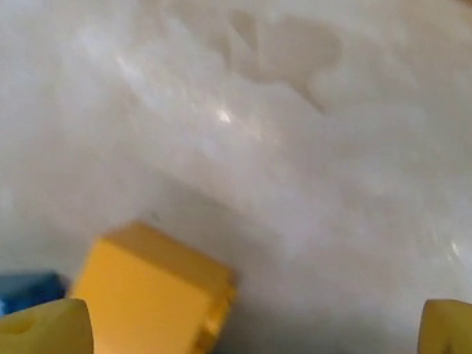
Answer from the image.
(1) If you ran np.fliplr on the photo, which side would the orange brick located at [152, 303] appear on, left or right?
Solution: right
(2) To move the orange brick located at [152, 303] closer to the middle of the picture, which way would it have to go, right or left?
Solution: right
